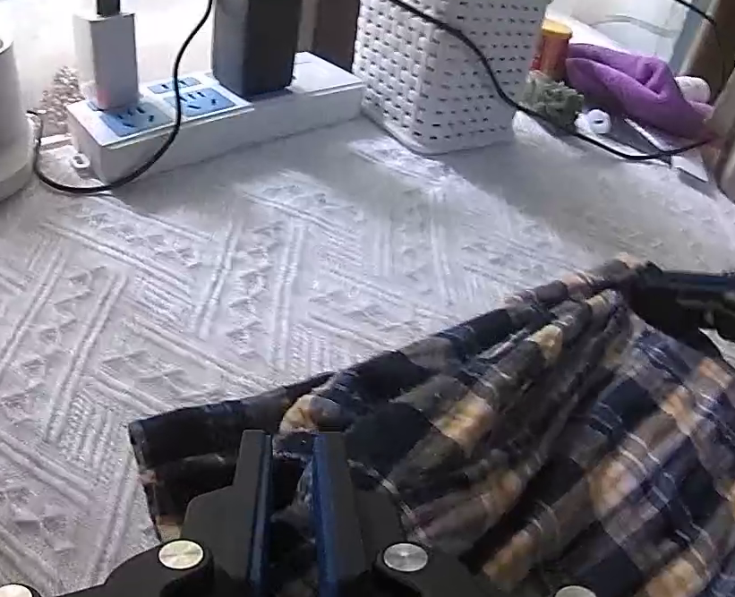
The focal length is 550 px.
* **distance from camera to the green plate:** not in the image
* **power strip visible:** true
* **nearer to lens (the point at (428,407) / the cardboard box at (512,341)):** can't see any cardboard box
* **pixel of the white textured cover:** (118,301)
* **lens-to-point at (484,515) distance:** 5.1 in
* **pixel of the purple cloth:** (637,86)
* **white perforated basket (x, y):** (440,59)
* **deeper of the point at (657,199) and the point at (220,306):** the point at (657,199)
